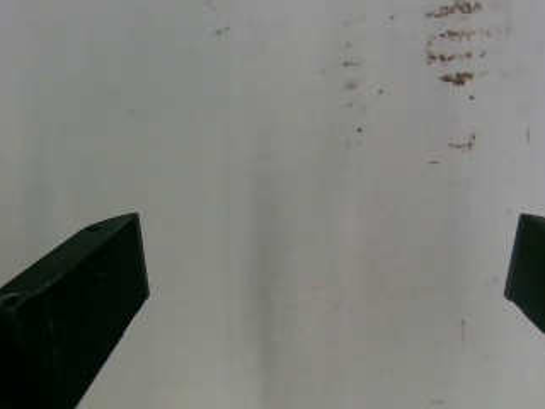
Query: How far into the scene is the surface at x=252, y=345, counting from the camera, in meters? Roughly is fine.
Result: Around 0.19 m.
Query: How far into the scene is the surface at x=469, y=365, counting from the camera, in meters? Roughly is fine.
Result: Around 0.19 m.
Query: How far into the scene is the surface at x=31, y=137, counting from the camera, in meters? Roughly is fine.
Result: Around 0.18 m.
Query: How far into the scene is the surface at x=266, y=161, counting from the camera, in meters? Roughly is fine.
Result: Around 0.18 m.
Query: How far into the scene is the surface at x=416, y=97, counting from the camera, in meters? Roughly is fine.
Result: Around 0.18 m.
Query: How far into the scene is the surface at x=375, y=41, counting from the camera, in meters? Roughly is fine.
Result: Around 0.18 m.
